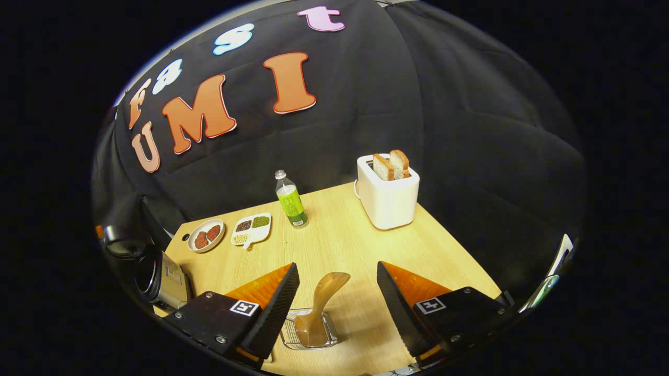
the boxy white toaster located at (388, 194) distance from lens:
38.5 centimetres.
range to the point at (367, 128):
63.5 centimetres.
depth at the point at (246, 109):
49.3 centimetres.
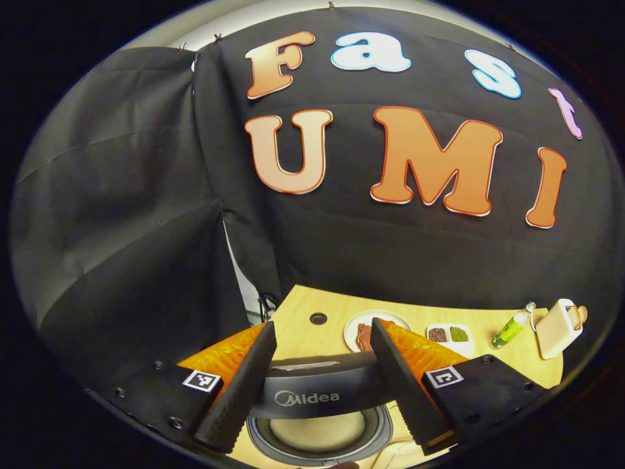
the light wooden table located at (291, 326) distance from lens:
57.4 centimetres.
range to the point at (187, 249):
73.1 centimetres.
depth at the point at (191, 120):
63.6 centimetres.
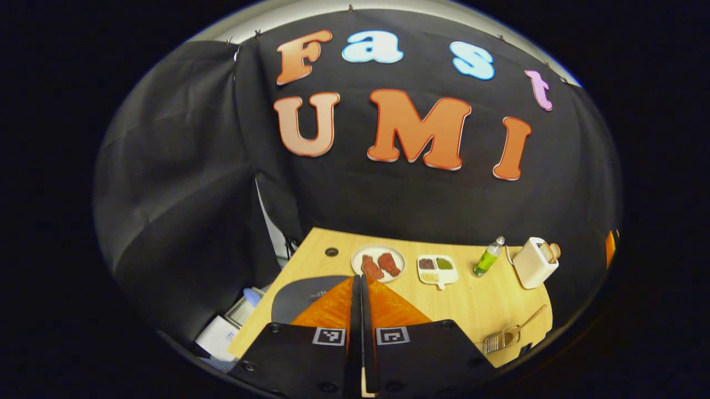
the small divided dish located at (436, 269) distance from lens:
55.9 centimetres.
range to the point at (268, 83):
58.1 centimetres.
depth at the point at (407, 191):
65.4 centimetres.
